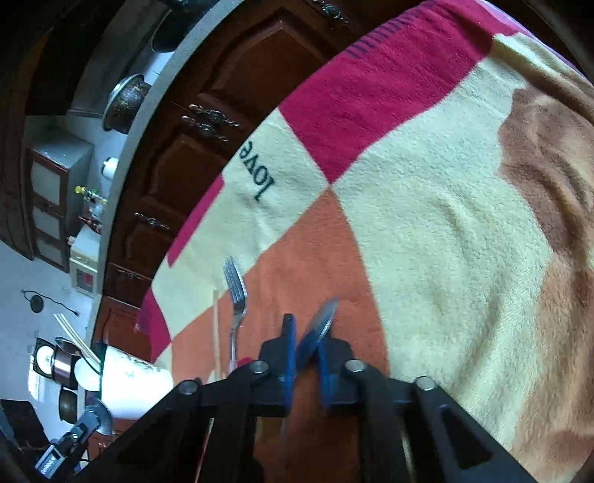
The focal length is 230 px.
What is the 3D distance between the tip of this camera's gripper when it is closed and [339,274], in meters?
0.04

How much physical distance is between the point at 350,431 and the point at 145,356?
4.583ft

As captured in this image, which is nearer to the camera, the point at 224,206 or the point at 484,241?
the point at 484,241

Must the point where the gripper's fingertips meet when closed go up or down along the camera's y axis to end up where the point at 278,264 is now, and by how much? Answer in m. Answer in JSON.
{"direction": "up", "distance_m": 0.036}

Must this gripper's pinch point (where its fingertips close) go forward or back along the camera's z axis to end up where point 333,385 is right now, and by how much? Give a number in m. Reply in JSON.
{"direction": "back", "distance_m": 0.055}

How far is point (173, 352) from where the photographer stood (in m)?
0.31

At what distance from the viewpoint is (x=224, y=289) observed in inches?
8.98

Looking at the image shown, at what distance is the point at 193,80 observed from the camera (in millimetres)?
371

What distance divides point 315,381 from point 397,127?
161 millimetres

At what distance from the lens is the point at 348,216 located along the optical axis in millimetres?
137

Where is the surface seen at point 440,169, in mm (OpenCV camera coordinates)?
(76, -51, 99)

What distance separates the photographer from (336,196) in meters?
0.14

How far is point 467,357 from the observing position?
0.07 m

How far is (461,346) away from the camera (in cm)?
6.9

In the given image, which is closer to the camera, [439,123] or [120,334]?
[439,123]

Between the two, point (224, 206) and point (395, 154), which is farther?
point (224, 206)

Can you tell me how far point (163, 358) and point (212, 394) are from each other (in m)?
0.38

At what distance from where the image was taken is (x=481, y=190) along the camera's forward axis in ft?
0.26

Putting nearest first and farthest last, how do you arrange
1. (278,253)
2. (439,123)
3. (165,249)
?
(439,123) < (278,253) < (165,249)

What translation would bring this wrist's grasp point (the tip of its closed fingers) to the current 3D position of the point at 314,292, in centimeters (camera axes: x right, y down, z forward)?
(0.8, -1.9, 1.1)

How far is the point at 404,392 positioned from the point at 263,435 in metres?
0.11

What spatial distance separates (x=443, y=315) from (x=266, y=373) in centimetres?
7.4

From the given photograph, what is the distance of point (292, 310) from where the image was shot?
149mm

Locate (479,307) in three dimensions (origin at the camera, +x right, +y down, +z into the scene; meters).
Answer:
(0.071, 0.017, 0.069)

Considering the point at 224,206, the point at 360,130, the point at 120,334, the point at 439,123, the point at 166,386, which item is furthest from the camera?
the point at 120,334

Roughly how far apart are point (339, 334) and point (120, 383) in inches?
11.89

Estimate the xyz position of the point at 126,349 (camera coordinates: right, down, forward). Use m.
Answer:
(-0.982, 0.482, 0.958)
